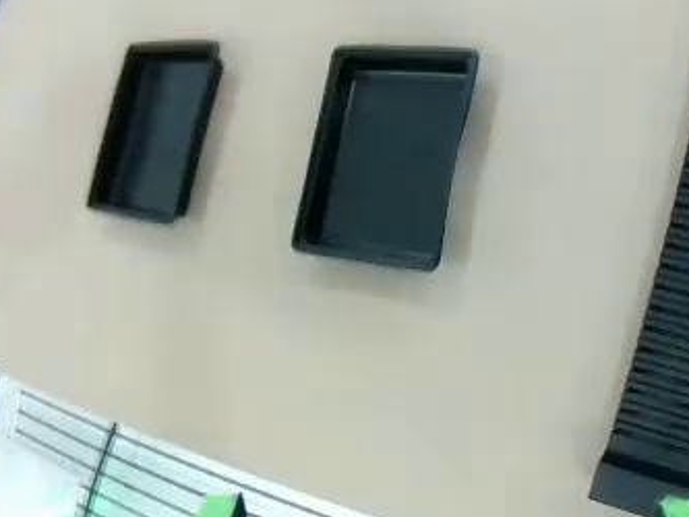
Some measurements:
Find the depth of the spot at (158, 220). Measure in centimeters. 72.9 cm
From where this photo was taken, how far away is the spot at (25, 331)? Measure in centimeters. 84.8 cm
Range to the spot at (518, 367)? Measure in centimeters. 57.0 cm
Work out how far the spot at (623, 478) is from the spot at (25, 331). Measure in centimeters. 70.0 cm
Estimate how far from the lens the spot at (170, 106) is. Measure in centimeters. 78.2 cm
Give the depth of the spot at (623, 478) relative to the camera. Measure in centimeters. 47.1 cm
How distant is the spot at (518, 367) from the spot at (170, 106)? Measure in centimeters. 46.5 cm
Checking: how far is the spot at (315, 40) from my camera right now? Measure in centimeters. 70.7 cm
